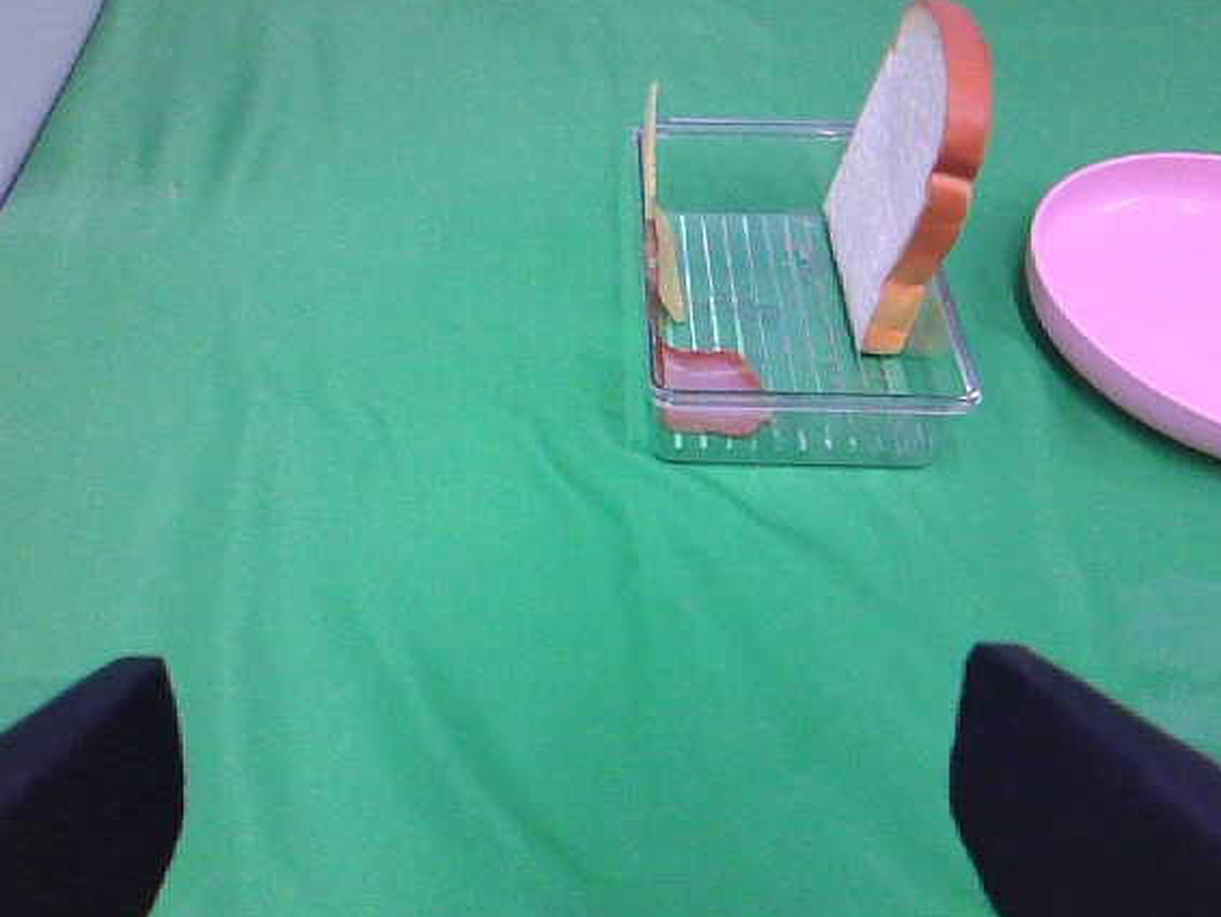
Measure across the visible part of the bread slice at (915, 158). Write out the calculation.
Actual size ≈ 13.9 cm
Edges: (850, 320), (972, 18)
Size in pixels = √((972 − 850)² + (320 − 18)²) = 326 px
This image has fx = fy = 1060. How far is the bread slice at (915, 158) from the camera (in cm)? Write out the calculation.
Distance from the camera = focal length × actual size / size in pixels = 1060 × 13.9 / 326 = 45.2 cm
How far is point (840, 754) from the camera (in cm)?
38.0
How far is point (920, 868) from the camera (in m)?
0.356
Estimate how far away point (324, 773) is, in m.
0.370
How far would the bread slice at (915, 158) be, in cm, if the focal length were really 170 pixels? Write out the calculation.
Distance from the camera = focal length × actual size / size in pixels = 170 × 13.9 / 326 = 7.2 cm
